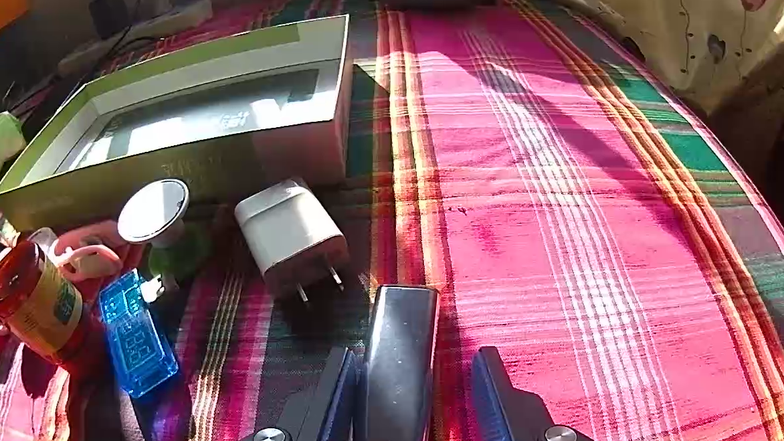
Prompt: If someone meant to list the white charger seen at 298,245 and the blue USB meter seen at 142,357 from left to right but mistakenly went right to left, which would they name first, the white charger seen at 298,245 or the blue USB meter seen at 142,357?
Response: the white charger

Prompt: Which is horizontally closer to the right edge of the image, the blue USB meter seen at 142,357 or the white charger seen at 298,245?
Response: the white charger

